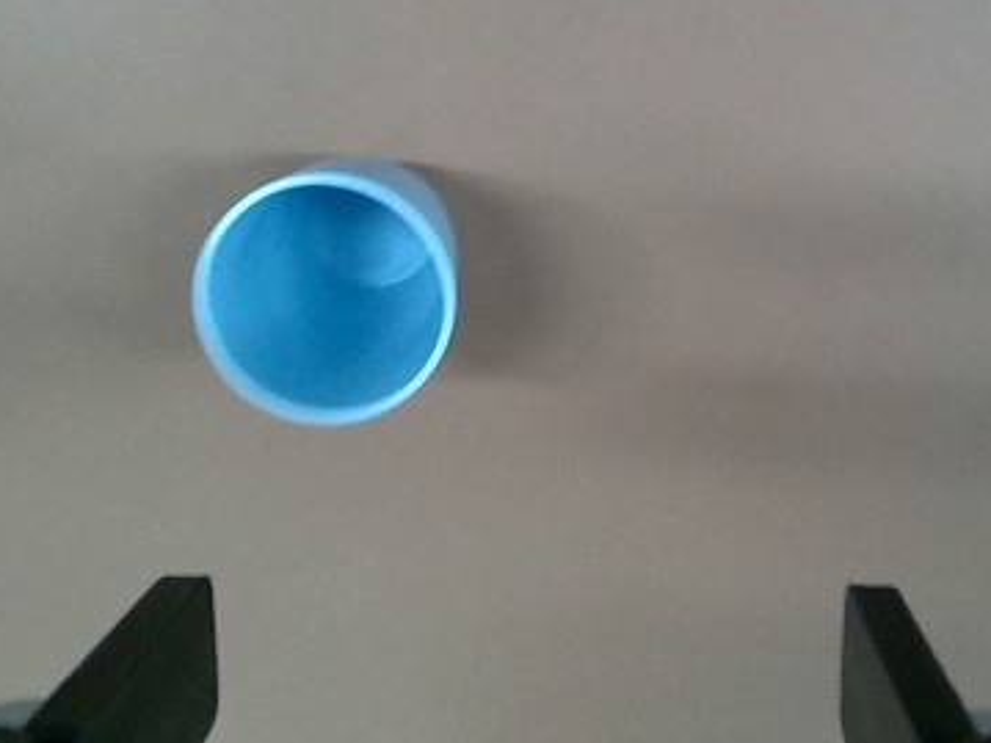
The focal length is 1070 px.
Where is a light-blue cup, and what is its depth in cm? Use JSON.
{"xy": [321, 288], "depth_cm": 41.8}
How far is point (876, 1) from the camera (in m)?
0.418
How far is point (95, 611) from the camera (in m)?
0.453
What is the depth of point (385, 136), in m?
0.419
